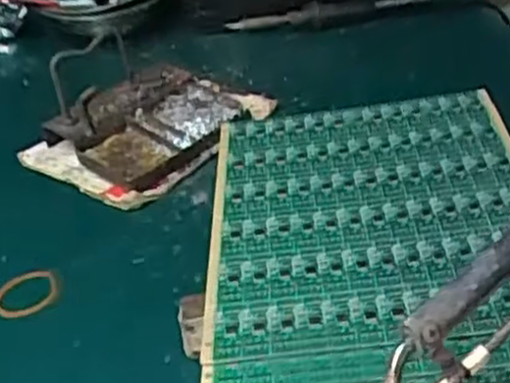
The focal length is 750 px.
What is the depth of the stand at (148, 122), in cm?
52.3
